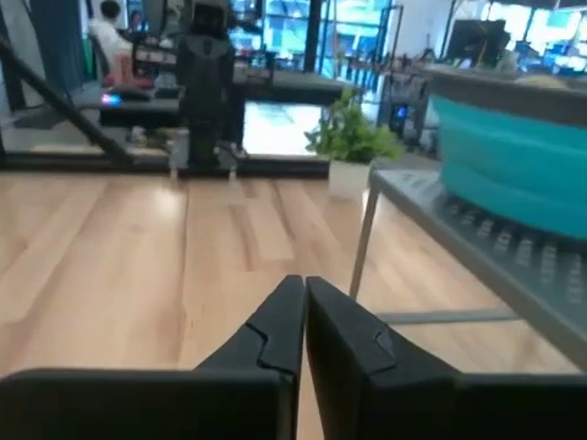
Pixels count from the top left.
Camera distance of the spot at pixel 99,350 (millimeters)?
Estimated at 321 mm.
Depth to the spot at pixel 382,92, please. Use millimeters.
4775 mm from the camera.
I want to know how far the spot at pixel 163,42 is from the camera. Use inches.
It's roughly 20.1 in from the lens.
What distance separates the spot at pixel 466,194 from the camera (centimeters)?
Close to 24.9 cm.
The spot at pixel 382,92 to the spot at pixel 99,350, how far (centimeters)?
roughly 489.1 cm
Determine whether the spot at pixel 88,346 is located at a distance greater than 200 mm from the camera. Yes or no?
yes
